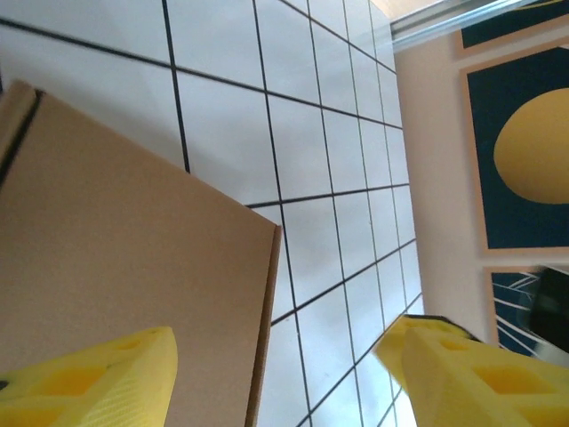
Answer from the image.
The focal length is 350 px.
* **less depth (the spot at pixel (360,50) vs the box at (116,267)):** The box at (116,267)
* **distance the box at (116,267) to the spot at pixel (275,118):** 21.5cm
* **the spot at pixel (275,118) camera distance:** 32.4cm
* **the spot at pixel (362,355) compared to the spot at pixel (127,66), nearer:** The spot at pixel (127,66)
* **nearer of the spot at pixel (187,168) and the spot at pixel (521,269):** The spot at pixel (187,168)
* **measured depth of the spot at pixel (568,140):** 53.8cm
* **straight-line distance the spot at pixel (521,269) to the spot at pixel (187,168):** 59.7cm
